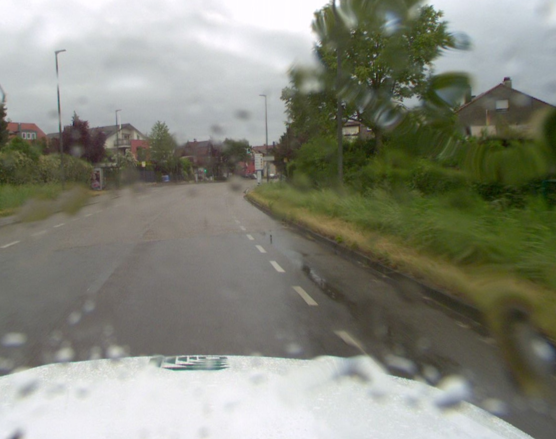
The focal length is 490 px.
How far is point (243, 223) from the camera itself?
50.4 feet

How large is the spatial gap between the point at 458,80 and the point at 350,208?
1828 cm

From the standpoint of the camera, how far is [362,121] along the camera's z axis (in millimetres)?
27452

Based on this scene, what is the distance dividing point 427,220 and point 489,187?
715cm

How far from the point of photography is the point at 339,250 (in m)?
10.1

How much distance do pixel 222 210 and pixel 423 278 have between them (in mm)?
14125

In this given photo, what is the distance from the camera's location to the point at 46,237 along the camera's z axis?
448 inches

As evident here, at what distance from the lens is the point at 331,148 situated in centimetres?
3166

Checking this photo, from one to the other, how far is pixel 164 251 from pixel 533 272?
615 cm

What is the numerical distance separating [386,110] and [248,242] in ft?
64.0

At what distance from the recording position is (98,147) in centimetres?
4463

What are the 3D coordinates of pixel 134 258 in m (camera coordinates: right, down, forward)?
(-2.71, 0.71, 8.75)

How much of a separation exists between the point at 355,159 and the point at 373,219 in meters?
17.3

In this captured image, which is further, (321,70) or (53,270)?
(321,70)

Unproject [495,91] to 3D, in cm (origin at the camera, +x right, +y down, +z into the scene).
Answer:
(1933, -1195, 4901)

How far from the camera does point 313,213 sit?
621 inches

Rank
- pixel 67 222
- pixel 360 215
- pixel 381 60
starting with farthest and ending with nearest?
pixel 381 60 → pixel 67 222 → pixel 360 215

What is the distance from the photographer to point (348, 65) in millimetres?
25325

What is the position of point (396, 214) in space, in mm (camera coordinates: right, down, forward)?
(1927, -114, 9034)

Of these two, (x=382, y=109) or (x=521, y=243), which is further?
(x=382, y=109)

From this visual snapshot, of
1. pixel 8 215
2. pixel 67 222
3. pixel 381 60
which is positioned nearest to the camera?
pixel 67 222

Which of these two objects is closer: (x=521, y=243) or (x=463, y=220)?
(x=521, y=243)

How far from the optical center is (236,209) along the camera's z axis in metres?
21.6
